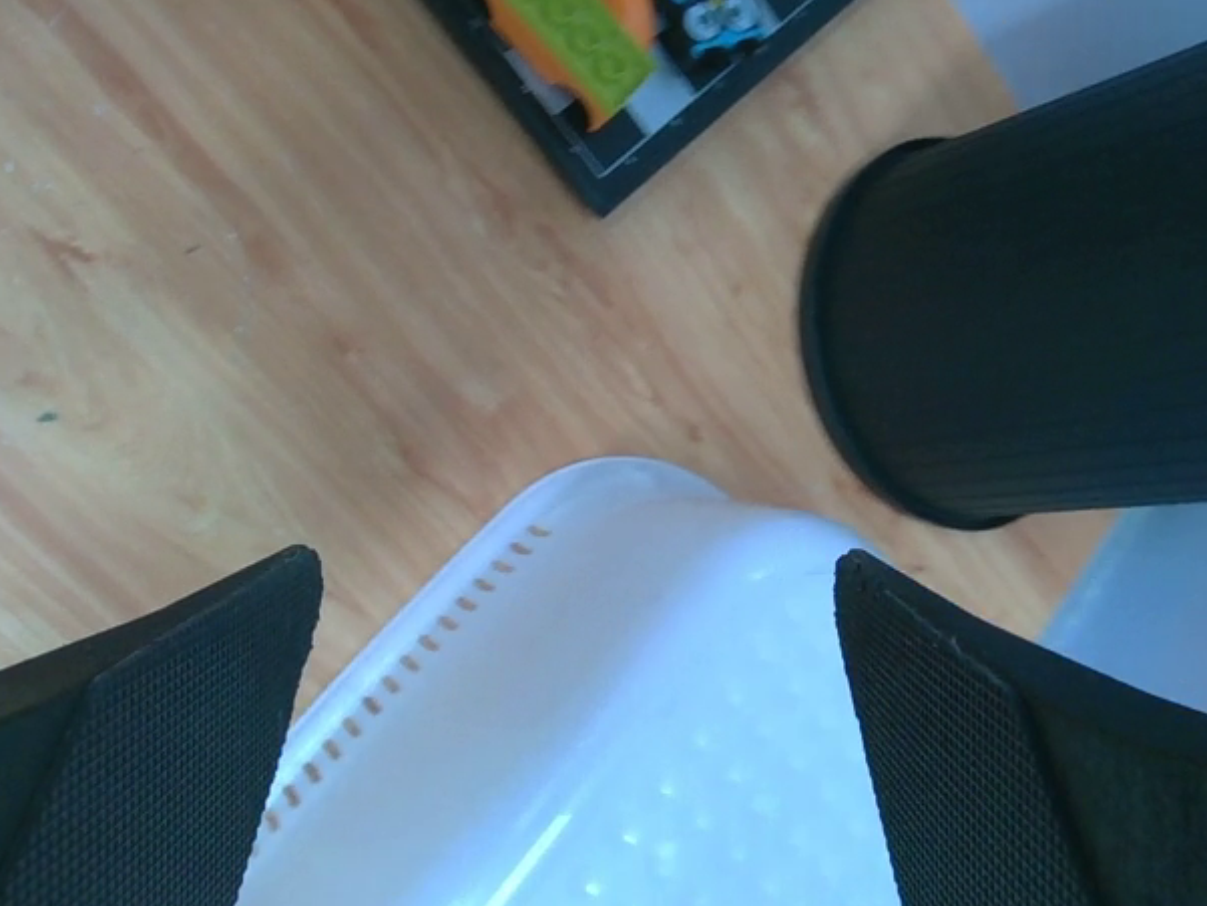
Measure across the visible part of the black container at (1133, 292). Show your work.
True size ≈ 18.5 cm
Opposite edges: (1127, 76), (1166, 504)
Size in pixels = sqrt((1166 - 1127)^2 + (504 - 76)^2) = 430 px
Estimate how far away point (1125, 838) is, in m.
0.065
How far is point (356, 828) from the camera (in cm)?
31.1
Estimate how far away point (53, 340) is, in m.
0.337
